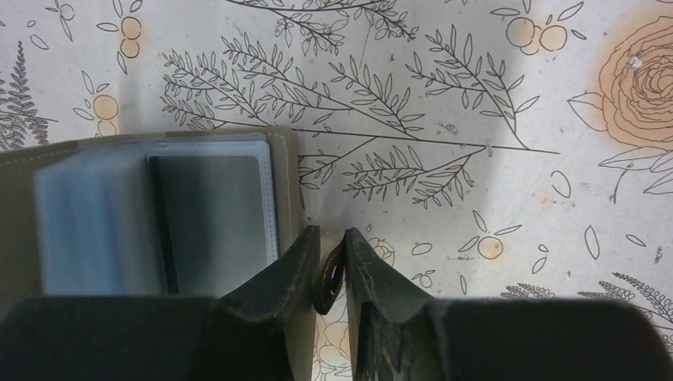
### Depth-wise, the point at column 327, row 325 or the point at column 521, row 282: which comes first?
The point at column 521, row 282 is nearer.

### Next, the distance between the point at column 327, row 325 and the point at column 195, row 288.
About 6.0 centimeters.

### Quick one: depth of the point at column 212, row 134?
It's roughly 15.3 centimeters from the lens.

